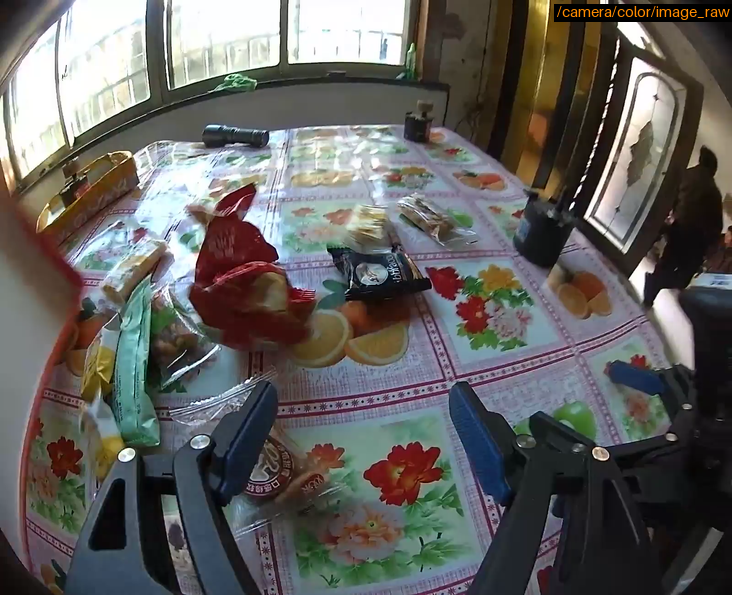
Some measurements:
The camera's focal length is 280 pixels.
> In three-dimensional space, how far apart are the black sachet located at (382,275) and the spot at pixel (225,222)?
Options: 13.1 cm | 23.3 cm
13.1 cm
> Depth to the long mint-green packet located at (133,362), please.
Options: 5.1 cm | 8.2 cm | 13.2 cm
13.2 cm
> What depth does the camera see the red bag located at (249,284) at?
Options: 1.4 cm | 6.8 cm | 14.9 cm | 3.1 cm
14.9 cm
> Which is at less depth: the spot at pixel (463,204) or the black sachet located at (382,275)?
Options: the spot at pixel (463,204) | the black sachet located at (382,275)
the black sachet located at (382,275)
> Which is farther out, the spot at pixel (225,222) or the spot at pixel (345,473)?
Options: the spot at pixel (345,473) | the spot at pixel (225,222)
the spot at pixel (225,222)
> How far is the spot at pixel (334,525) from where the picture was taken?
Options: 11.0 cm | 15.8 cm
11.0 cm
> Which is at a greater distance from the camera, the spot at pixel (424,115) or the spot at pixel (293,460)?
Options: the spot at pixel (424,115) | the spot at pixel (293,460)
the spot at pixel (424,115)
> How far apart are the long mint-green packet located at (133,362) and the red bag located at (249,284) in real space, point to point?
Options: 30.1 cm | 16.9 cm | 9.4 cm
9.4 cm
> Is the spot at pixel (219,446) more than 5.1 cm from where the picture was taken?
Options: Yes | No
Yes
